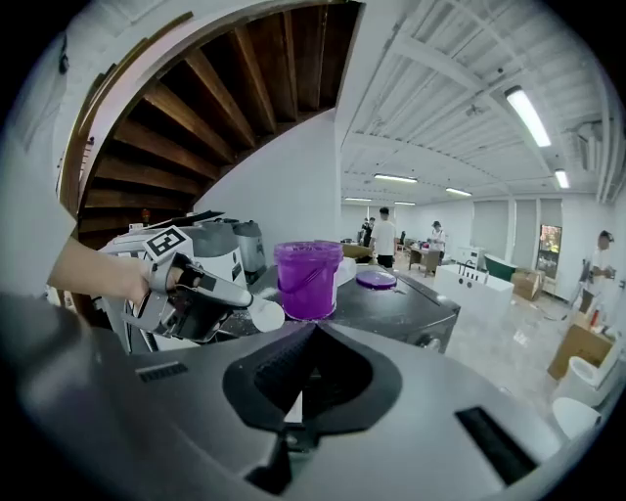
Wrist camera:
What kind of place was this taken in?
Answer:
An indoor workspace with white walls
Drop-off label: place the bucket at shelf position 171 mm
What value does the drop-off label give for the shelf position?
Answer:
171 mm
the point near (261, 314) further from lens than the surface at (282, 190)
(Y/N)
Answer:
N.
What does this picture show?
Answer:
It shows a fisheye view of a purple bucket on a dark table, with a hand holding a gripper device at the left and a large white room with people behind.
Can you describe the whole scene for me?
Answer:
A purple bucket stands on a dark tabletop, with a round purple lid lying nearby, while an arm at the left holds a gripper-like device with a black-and-white square marker on it. Behind it is a large white room with a curved wooden staircase overhead, bright ceiling lights and a few people in the background. Cardboard boxes sit on the floor to the right.
